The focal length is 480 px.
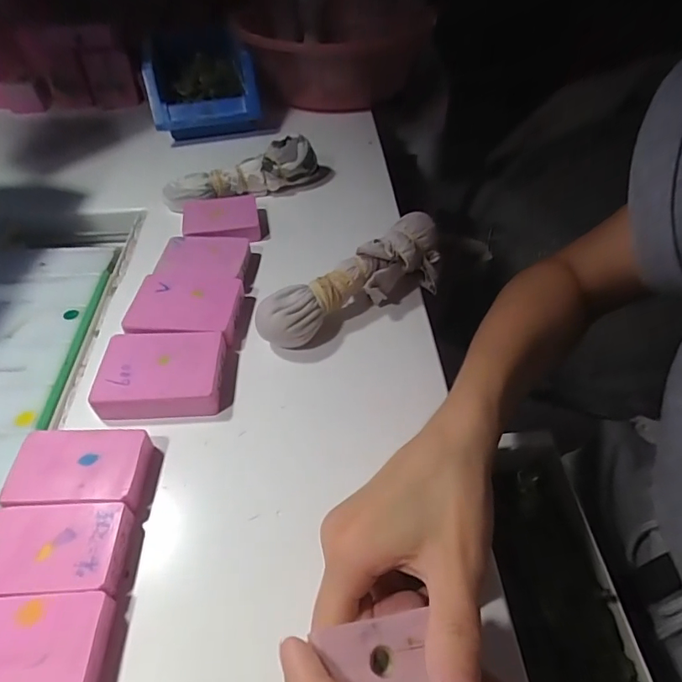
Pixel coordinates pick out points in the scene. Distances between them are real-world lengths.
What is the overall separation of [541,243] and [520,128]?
23.7 centimetres

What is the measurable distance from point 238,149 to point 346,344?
0.35 metres

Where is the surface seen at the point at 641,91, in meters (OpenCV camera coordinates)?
(0.532, -0.443, 0.844)

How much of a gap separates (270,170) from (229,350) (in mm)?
207

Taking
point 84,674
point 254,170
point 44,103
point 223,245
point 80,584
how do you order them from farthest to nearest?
point 44,103 → point 254,170 → point 223,245 → point 80,584 → point 84,674

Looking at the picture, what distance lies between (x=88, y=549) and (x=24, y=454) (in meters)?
0.08

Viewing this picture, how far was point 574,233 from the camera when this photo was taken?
39.45 inches

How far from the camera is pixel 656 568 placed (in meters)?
0.32

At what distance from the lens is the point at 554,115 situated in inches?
34.27

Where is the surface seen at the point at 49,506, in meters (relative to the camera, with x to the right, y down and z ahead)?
(-0.155, 0.088, 0.253)

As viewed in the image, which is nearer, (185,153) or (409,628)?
(409,628)

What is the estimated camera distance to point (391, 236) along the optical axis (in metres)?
0.37

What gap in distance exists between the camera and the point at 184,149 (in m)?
0.56

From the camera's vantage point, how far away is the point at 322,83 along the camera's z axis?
567 mm

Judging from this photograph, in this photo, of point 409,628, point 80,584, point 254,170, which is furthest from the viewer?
point 254,170

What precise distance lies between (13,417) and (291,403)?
6.95 inches

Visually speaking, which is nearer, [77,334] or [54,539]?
[54,539]

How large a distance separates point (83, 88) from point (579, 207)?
2.934 feet

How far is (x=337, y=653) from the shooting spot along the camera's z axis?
0.541ft

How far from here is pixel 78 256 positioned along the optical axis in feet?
1.36

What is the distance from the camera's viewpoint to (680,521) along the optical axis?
256 mm

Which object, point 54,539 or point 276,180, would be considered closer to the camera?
point 54,539

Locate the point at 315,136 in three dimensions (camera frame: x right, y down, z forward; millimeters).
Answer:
(-30, -242, 563)
